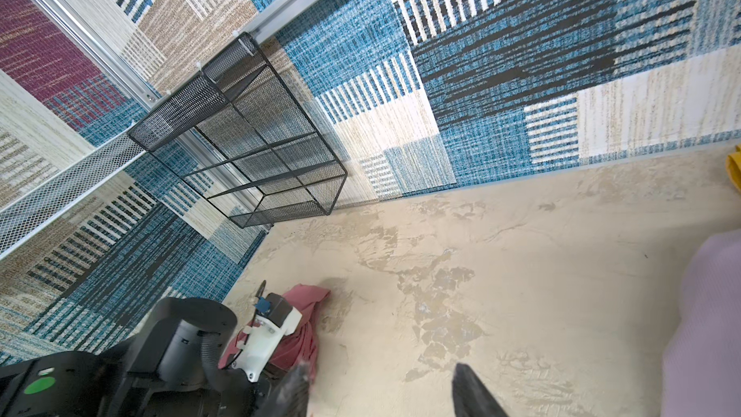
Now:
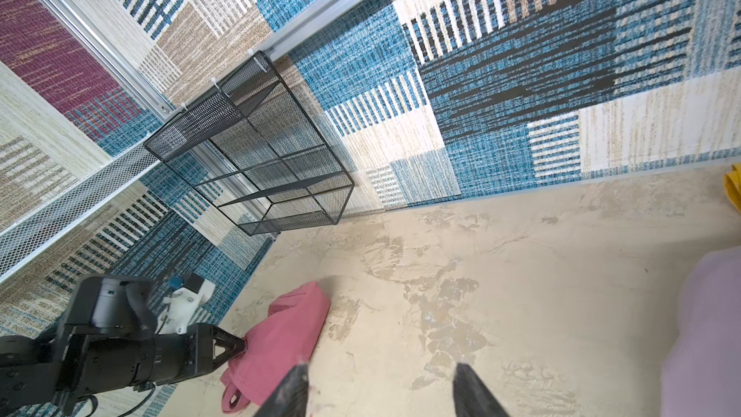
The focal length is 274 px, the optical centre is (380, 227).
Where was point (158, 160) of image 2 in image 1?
[143, 150]
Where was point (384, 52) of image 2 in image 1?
[375, 33]
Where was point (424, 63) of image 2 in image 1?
[417, 44]
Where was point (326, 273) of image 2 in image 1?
[319, 265]
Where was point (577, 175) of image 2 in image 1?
[575, 160]
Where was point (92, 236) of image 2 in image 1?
[76, 229]
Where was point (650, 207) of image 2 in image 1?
[650, 192]
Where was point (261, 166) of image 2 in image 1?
[251, 156]
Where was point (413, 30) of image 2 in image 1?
[404, 8]
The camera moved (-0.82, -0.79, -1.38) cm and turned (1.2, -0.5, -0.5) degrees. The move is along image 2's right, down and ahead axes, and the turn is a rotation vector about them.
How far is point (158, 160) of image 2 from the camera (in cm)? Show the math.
Same point in image 1: (143, 150)
Lens distortion: small
Corrected for the turn = (143, 150) rotated by (-1.2, 0.5, 0.5) degrees = (149, 155)
Parallax in x = 149 - 158 = -9 px, too small to triangulate
Depth ~ 60.9 cm
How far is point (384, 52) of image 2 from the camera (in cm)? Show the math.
Same point in image 1: (375, 33)
Lens distortion: small, but non-square pixels can throw off triangulation
Depth ~ 44.9 cm
